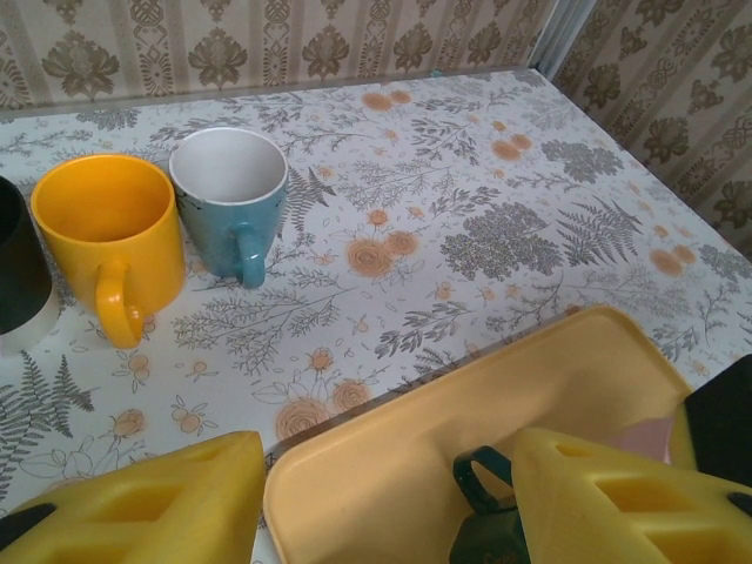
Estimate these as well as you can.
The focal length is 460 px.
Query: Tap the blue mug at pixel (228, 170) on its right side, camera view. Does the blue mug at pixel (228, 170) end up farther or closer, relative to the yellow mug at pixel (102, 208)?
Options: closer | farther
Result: closer
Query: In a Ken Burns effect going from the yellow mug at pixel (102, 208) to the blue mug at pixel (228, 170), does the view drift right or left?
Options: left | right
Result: right
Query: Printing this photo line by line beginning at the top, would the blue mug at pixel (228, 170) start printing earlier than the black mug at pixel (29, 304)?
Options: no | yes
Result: yes
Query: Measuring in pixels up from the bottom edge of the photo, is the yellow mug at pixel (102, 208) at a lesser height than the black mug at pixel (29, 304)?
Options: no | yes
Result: no
